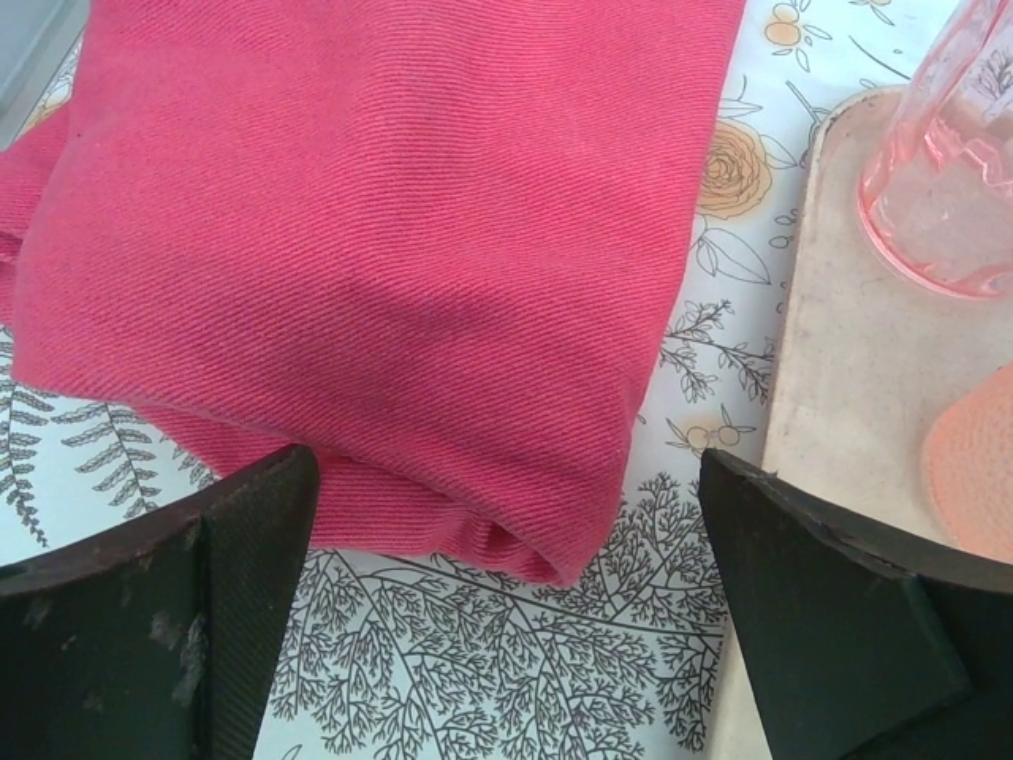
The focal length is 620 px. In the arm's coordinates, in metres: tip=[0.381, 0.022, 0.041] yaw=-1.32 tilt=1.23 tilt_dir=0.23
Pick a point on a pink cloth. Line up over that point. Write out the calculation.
Pink cloth: at (507, 475)
Going straight down, the gripper lands at: (505, 459)
Gap right in the picture ≈ 0.000 m
Gap up in the picture ≈ -0.005 m
Picture right, in the arm's axes = (cos(yaw), sin(yaw)) = (cos(-1.32), sin(-1.32)) = (0.248, -0.969)
Picture up, in the arm's axes = (-sin(yaw), cos(yaw)) = (0.969, 0.248)
Move = gap right × picture right + gap up × picture up = 0.000 × (0.248, -0.969) + (-0.005) × (0.969, 0.248) = (-0.005, -0.001) m
Goal = tip + move = (0.381, 0.022) + (-0.005, -0.001) = (0.376, 0.021) m
Distance to move = √((-0.005)² + (-0.001)²) = 0.005 m
Already lined up (within 0.02 m)? 0.005 < 0.02, so yes
